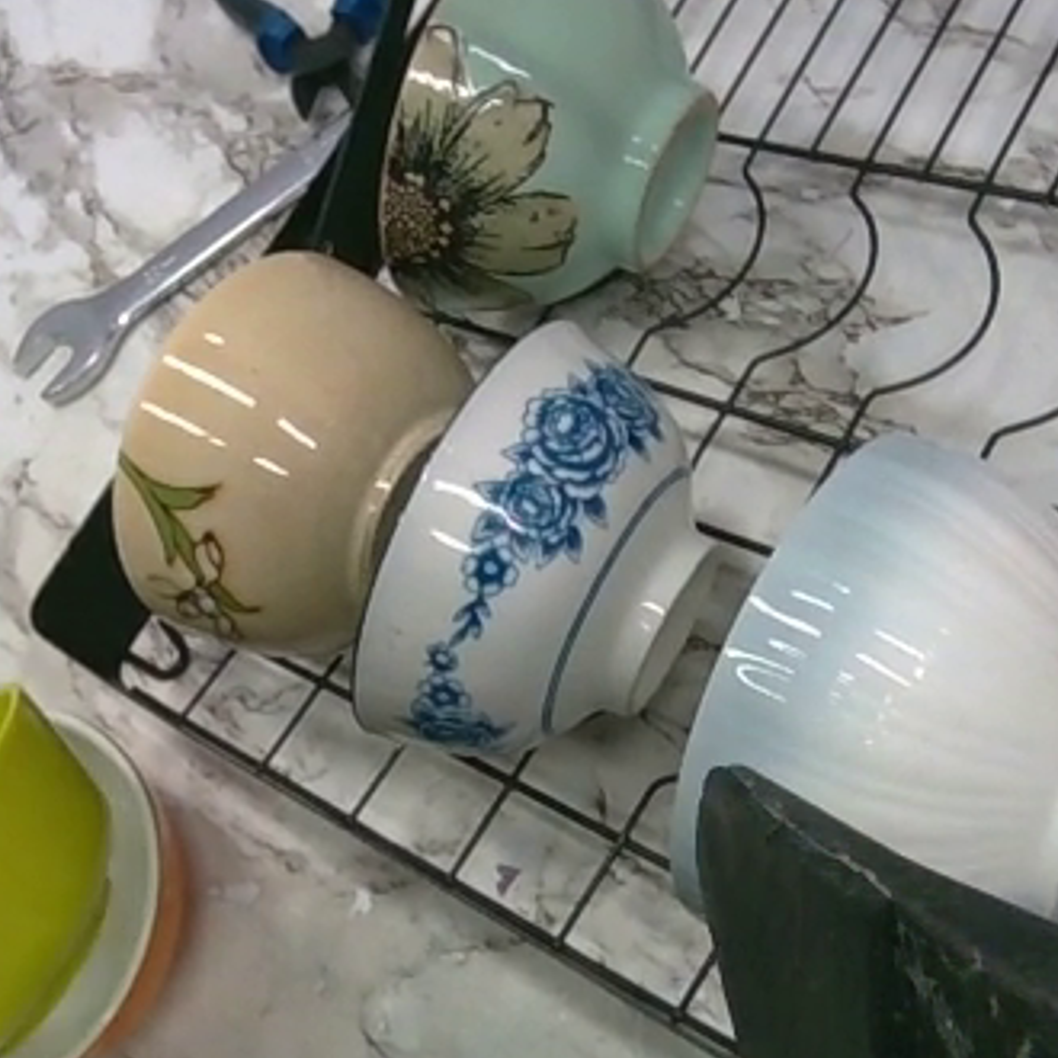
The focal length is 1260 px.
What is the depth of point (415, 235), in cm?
35.5
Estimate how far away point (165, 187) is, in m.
0.536
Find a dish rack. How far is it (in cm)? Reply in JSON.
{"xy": [1043, 209], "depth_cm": 37.7}
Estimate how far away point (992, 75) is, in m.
0.400
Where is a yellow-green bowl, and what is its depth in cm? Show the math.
Position in the image: (30, 905)
Edges: (8, 1041), (25, 695)
Size in the image = sqrt((25 - 8)^2 + (1041 - 695)^2) = 346 px
True size ≈ 8.6 cm
Depth = focal length * true size / size in the image = 1260 * 8.6 / 346 = 31.3 cm
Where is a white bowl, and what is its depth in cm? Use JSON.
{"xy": [928, 674], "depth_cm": 22.6}
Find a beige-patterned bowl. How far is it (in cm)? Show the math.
Position in the image: (293, 402)
Edges: (193, 627), (358, 276)
Size in the image = sqrt((358 - 193)^2 + (627 - 276)^2) = 388 px
True size ≈ 10.4 cm
Depth = focal length * true size / size in the image = 1260 * 10.4 / 388 = 33.8 cm
